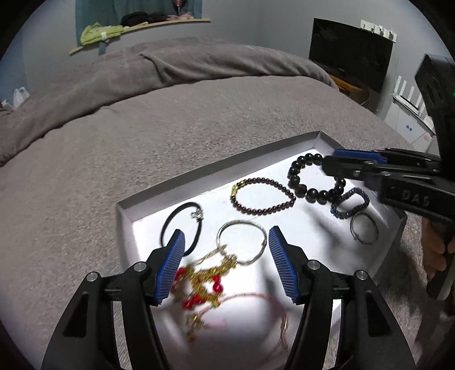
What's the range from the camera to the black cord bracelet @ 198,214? 17.8 cm
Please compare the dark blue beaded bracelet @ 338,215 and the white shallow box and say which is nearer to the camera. the white shallow box
